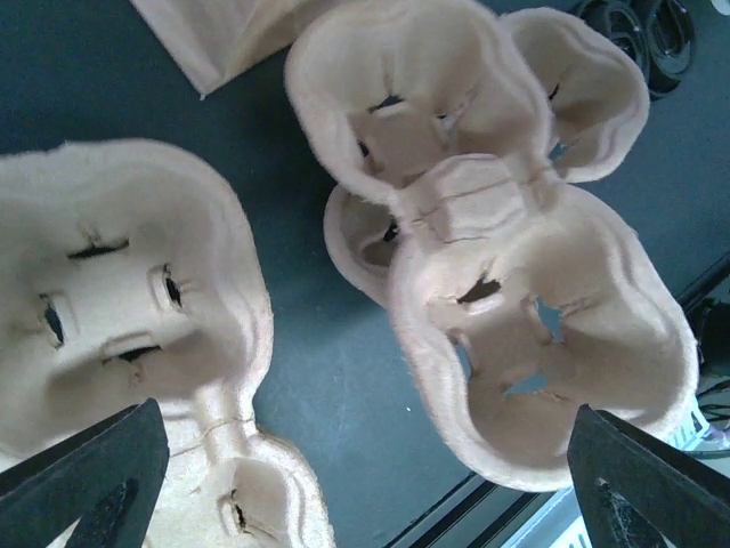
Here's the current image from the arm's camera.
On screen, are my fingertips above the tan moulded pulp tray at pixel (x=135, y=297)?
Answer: no
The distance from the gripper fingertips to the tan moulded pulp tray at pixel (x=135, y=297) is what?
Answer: 13.3 cm
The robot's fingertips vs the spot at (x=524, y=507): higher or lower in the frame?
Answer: higher
